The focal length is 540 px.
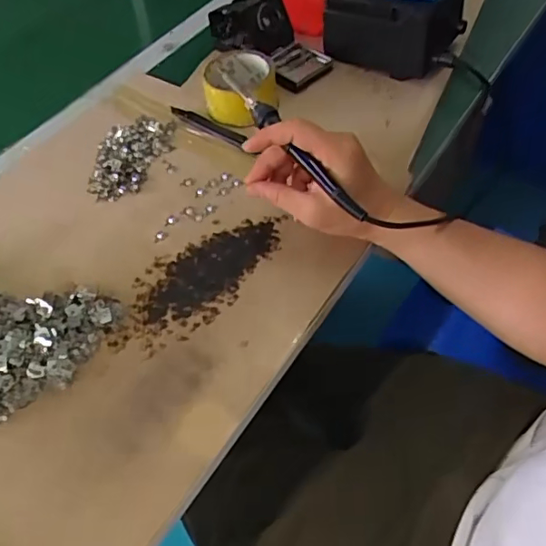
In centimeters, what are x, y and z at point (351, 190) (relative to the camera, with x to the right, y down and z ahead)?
(6.7, -7.0, 46.3)

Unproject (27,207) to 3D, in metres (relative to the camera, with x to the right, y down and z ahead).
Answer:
(-0.261, -0.070, 0.576)

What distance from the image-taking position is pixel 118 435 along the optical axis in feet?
1.393

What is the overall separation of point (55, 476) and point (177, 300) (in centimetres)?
17.4

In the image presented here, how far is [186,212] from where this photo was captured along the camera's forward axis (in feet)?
1.871

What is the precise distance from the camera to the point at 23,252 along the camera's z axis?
54.2 cm

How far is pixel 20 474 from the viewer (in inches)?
16.02

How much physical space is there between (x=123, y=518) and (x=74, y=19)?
964 mm

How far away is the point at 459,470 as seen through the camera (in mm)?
508

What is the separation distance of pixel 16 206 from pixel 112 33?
0.690 metres

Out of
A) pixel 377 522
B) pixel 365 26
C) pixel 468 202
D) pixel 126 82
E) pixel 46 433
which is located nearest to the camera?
pixel 46 433

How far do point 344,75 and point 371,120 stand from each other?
0.292 ft

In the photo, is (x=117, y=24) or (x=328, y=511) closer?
(x=328, y=511)

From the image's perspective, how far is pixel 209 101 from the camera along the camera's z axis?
0.636 m

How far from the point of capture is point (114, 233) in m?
0.552

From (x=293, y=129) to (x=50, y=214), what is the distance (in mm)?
289

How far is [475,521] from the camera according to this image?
1.435 feet

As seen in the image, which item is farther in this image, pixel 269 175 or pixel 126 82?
pixel 126 82

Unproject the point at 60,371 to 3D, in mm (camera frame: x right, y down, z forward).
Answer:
(-178, 82, 454)

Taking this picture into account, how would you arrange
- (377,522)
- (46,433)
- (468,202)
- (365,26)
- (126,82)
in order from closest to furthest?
(46,433)
(377,522)
(365,26)
(126,82)
(468,202)

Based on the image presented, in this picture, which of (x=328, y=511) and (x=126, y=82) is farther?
(x=126, y=82)

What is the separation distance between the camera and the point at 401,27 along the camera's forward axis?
625 mm

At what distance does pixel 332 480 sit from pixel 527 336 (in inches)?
9.03
